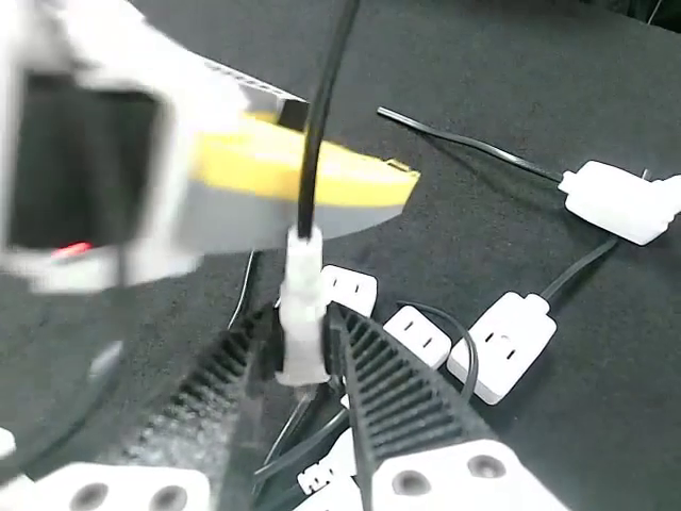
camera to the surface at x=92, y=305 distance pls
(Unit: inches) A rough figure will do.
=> 11 in
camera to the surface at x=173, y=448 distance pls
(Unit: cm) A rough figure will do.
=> 8 cm
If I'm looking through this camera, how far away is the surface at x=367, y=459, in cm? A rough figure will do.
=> 8 cm
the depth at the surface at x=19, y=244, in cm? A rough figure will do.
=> 8 cm
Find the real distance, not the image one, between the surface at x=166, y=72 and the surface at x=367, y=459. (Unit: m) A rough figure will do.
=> 0.08 m
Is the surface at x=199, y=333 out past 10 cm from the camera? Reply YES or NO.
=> YES
